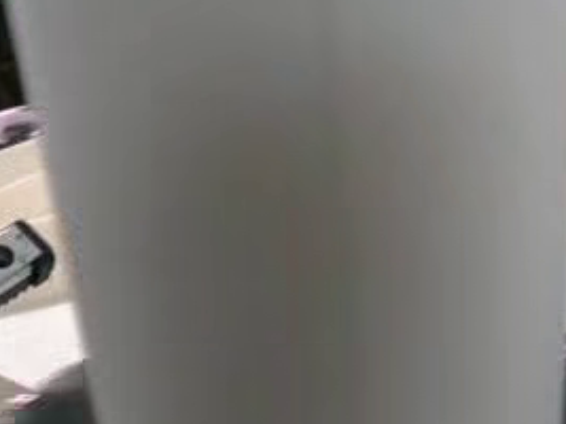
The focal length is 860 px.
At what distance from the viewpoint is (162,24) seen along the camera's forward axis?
58 mm

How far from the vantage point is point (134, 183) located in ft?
0.19

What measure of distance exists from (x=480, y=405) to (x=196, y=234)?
0.02 meters

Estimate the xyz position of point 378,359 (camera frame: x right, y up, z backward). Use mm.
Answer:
(6, -10, -57)

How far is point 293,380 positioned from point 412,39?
0.02 meters

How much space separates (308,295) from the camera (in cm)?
5.7

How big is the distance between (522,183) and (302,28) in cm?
1.8

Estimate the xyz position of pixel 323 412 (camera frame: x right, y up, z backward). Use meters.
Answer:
(0.003, -0.014, -0.058)

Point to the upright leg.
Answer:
(308,225)

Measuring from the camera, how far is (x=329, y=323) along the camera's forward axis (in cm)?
5.7

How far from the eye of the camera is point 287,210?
0.188ft

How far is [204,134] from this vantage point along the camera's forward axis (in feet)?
0.19

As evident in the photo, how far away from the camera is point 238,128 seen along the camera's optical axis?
58mm

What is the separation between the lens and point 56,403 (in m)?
0.07
